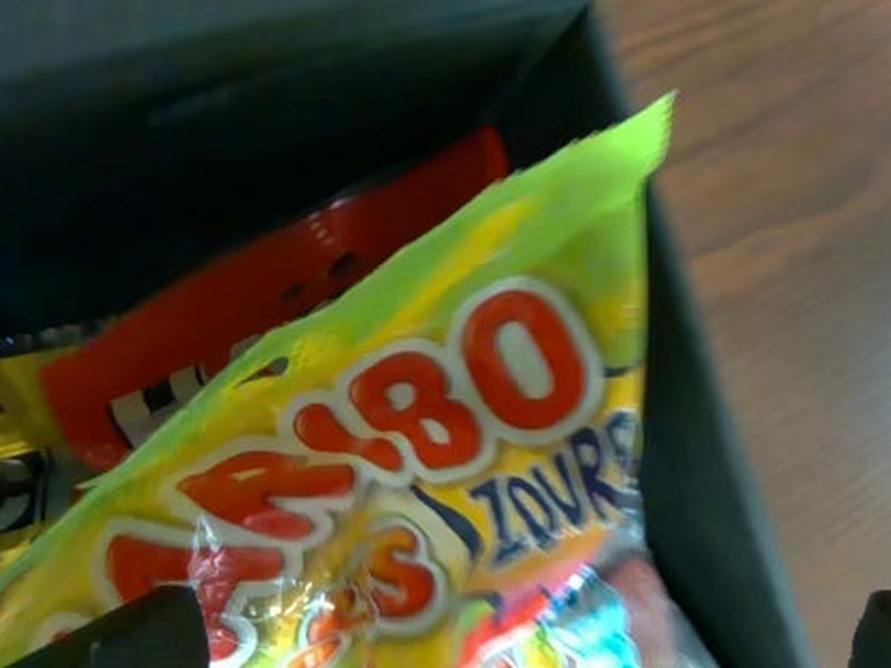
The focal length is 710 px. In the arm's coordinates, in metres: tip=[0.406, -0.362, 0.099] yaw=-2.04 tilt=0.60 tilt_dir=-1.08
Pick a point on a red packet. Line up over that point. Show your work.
Red packet: at (120, 384)
Spot straight below the gripper: (464, 582)
Gap right in the picture ≈ -0.056 m
Gap up in the picture ≈ 0.033 m
Picture right, in the arm's axes = (cos(yaw), sin(yaw)) = (cos(-2.04), sin(-2.04)) = (-0.452, -0.892)
Picture up, in the arm's axes = (-sin(yaw), cos(yaw)) = (0.892, -0.452)
Move = gap right * picture right + gap up * picture up = -0.056 * (-0.452, -0.892) + 0.033 * (0.892, -0.452) = (0.055, 0.035) m
Goal = tip + move = (0.406, -0.362) + (0.055, 0.035) = (0.461, -0.327) m
Distance to move = sqrt(0.055^2 + 0.035^2) = 0.065 m
Lined up to begin with (within 0.02 m)? 0.065 >= 0.02, so no
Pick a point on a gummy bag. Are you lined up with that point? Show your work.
Gummy bag: at (380, 486)
Spot straight below the gripper: (464, 582)
Gap right in the picture ≈ -0.014 m
Gap up in the picture ≈ 0.017 m
Picture right, in the arm's axes = (cos(yaw), sin(yaw)) = (cos(-2.04), sin(-2.04)) = (-0.452, -0.892)
Picture up, in the arm's axes = (-sin(yaw), cos(yaw)) = (0.892, -0.452)
Move = gap right * picture right + gap up * picture up = -0.014 * (-0.452, -0.892) + 0.017 * (0.892, -0.452) = (0.021, 0.005) m
Goal = tip + move = (0.406, -0.362) + (0.021, 0.005) = (0.427, -0.357) m
Distance to move = sqrt(0.021^2 + 0.005^2) = 0.022 m
Lined up (within 0.02 m)? 0.022 >= 0.02, so no
